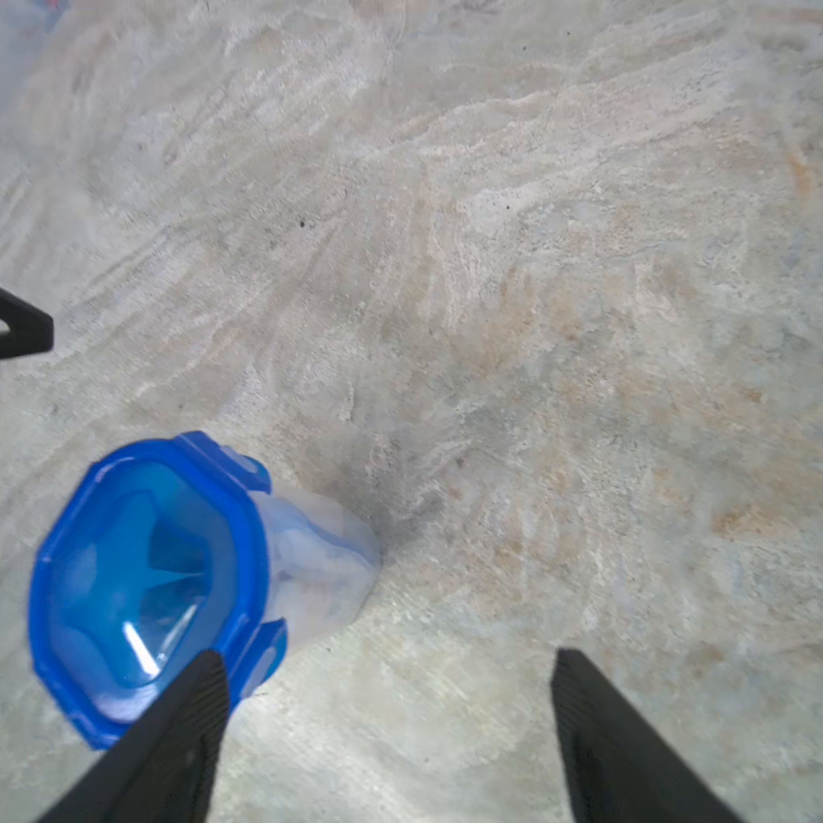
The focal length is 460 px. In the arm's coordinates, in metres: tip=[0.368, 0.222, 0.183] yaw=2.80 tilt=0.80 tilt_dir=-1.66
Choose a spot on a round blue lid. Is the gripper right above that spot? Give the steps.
Round blue lid: pixel (149, 570)
Where the gripper would land: (476, 607)
Gap right in the image ~ -0.095 m
Gap up in the image ~ 0.017 m
Image right, in the arm's axes = (cos(yaw), sin(yaw)) = (cos(2.80), sin(2.80)) = (-0.942, 0.335)
Image up, in the arm's axes = (-sin(yaw), cos(yaw)) = (-0.335, -0.942)
Move = gap right * image right + gap up * image up = -0.095 * (-0.942, 0.335) + 0.017 * (-0.335, -0.942) = (0.084, -0.048) m
Goal = tip + move = (0.368, 0.222) + (0.084, -0.048) = (0.452, 0.174) m
Distance to move = sqrt(0.084**2 + (-0.048)**2) = 0.097 m
Lined up (within 0.02 m)? 0.097 >= 0.02, so no
